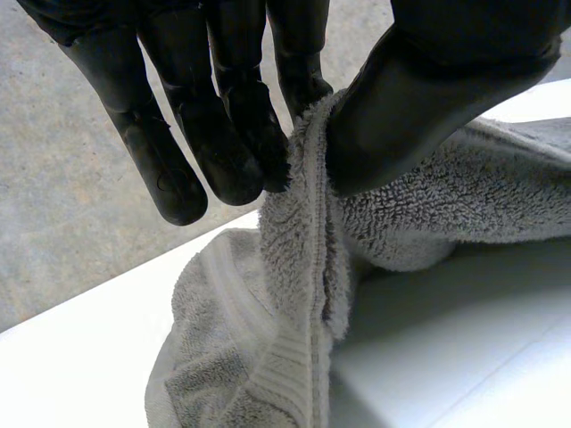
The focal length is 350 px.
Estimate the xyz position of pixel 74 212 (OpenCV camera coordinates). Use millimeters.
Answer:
(-347, -7, 569)

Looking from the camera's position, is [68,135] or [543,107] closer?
[68,135]

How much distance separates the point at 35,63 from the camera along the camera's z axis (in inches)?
20.54

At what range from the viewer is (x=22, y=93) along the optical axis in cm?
52.1

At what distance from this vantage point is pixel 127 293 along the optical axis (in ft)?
1.64

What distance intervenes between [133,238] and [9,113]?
0.848 ft

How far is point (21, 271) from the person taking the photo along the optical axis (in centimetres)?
55.4

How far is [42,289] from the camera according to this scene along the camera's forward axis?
1.864 feet

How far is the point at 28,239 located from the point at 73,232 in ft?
0.21

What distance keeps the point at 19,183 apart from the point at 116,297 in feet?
0.79

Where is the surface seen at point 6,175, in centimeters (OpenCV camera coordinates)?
(-42.6, -6.4, 52.9)

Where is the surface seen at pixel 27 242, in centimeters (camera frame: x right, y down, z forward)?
(-41.2, 4.1, 55.1)

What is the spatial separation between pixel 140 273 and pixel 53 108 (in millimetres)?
290

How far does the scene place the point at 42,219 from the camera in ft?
1.82

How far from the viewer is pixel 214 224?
65.8 cm

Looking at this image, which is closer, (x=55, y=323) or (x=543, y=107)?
(x=55, y=323)

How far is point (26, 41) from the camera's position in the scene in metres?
0.51

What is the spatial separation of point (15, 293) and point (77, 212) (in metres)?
0.16

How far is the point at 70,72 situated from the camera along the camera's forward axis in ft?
1.77

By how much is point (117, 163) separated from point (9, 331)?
0.31 meters
